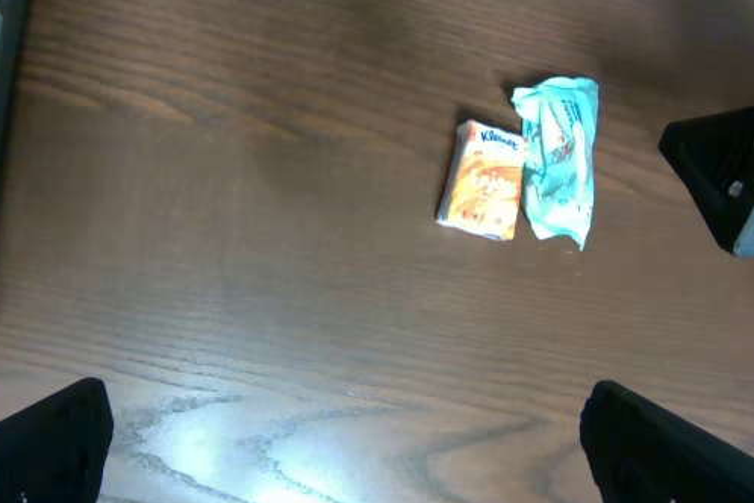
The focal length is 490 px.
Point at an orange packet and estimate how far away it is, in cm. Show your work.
Pixel: (482, 194)
Opposite edges: (474, 233), (498, 129)
Span in the image = sqrt((498 - 474)^2 + (233 - 129)^2) = 107 px
Real span ≈ 7.3 cm
Depth = focal length * real span / span in the image = 490 * 7.3 / 107 = 33.4 cm
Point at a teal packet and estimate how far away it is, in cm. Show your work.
Pixel: (556, 105)
Opposite edges: (554, 78), (554, 235)
Span in the image = 235 - 78 = 157 px
Real span ≈ 11.1 cm
Depth = focal length * real span / span in the image = 490 * 11.1 / 157 = 34.6 cm
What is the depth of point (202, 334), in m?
0.34
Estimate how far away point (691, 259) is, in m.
0.39
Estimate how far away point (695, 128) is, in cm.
23.2
